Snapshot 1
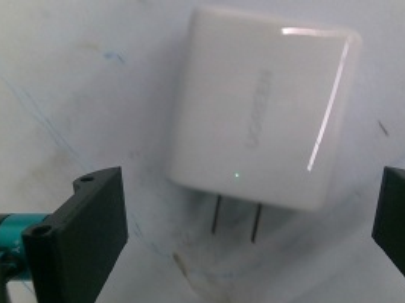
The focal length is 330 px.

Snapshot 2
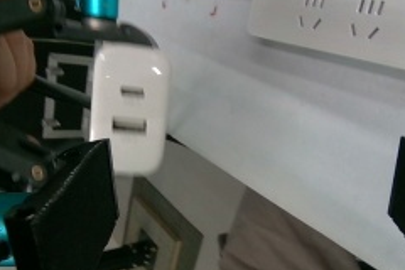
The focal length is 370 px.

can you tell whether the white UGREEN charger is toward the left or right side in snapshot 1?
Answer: Right
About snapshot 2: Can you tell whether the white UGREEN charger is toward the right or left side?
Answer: Left
